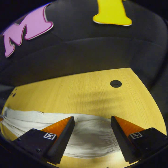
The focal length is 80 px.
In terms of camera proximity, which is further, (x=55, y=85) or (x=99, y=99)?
(x=55, y=85)

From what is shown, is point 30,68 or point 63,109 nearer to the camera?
point 63,109

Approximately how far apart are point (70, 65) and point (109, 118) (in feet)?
1.18

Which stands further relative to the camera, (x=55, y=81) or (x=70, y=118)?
(x=55, y=81)

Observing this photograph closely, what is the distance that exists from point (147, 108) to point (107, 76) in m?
0.28

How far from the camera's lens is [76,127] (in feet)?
0.65

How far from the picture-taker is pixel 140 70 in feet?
1.34

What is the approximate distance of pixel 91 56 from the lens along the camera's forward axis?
0.37m

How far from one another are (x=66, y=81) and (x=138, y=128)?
0.43 metres

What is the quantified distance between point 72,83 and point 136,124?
373 millimetres

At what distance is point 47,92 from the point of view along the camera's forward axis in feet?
1.33

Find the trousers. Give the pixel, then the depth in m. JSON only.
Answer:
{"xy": [91, 137], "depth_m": 0.161}

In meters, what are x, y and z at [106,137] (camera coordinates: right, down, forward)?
(0.060, 0.169, 0.152)

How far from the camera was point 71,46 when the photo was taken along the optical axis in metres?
0.31

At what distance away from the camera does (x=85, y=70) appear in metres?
0.45

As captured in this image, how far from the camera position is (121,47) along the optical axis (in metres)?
0.33

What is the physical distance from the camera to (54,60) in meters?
0.37

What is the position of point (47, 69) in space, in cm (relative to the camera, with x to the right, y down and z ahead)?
(-22.4, -10.1, 41.3)
